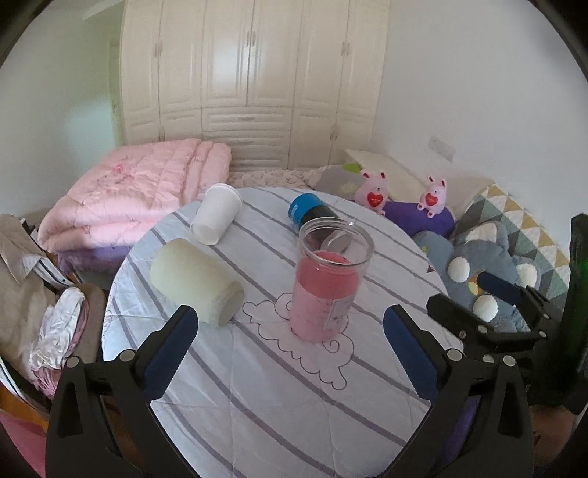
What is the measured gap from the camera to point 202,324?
250mm

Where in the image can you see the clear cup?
(330, 279)

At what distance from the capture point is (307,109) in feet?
5.71

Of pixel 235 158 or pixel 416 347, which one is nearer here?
pixel 416 347

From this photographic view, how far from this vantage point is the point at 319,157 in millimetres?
2050

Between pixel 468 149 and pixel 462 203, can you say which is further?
pixel 468 149

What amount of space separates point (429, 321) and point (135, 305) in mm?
418

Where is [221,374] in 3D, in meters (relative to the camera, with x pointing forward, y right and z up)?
(0.205, -0.073, -0.141)

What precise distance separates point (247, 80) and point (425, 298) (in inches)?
76.66

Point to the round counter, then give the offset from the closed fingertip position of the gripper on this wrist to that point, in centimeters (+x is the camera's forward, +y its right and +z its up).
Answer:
(257, 386), offset (7.0, -3.3, -11.5)

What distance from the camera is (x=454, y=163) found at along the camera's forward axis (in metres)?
1.01

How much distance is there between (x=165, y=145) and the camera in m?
1.27

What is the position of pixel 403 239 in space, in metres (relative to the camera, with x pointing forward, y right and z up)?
(0.417, 0.231, 0.005)

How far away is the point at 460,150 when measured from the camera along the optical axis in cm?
94.1

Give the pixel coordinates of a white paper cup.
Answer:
(216,213)

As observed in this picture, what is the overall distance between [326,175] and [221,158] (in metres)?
0.66

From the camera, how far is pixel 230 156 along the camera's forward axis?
4.720 ft

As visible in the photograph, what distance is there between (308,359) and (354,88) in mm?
2134

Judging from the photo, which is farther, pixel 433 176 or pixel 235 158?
pixel 235 158

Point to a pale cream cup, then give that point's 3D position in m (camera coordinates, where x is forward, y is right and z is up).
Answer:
(194, 279), at (0.230, -0.103, -0.041)

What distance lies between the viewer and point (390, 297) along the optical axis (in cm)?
30.6
